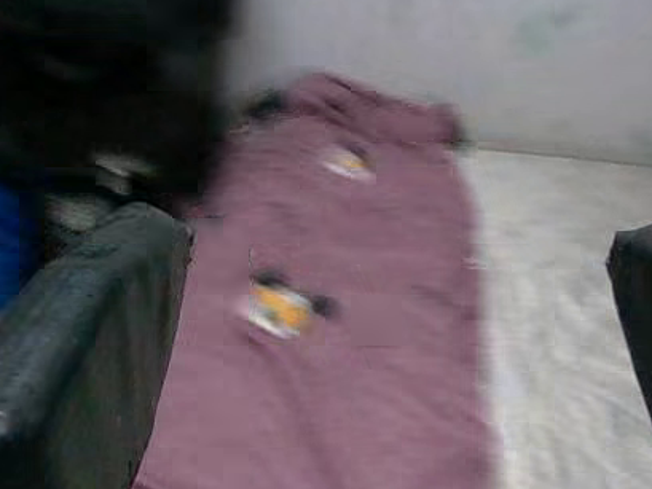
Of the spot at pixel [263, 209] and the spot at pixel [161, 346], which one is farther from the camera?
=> spot at pixel [263, 209]
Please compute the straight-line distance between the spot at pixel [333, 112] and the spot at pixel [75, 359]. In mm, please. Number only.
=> 1327
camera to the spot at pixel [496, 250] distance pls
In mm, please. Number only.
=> 1019
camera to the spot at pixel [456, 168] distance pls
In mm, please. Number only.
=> 1231
